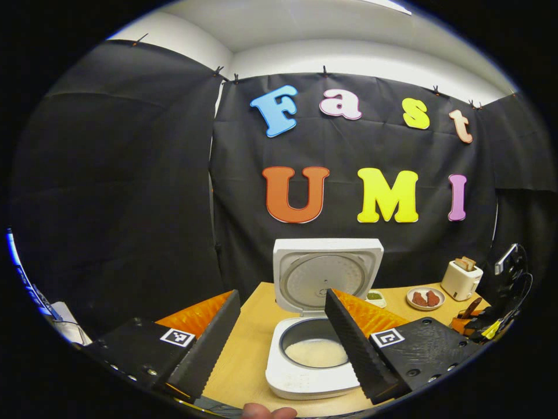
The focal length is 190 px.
Query: How far is pixel (406, 114) from where the picture was taken?
Options: 28.1 in | 13.8 in | 57.3 in | 6.8 in
Result: 28.1 in
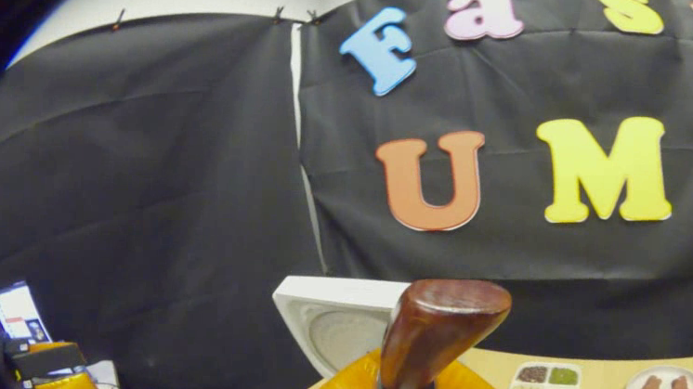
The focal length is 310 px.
Query: How far is pixel (265, 335) from where the picture was taken?
Options: 90.3 in | 42.4 in | 19.9 in
Result: 42.4 in
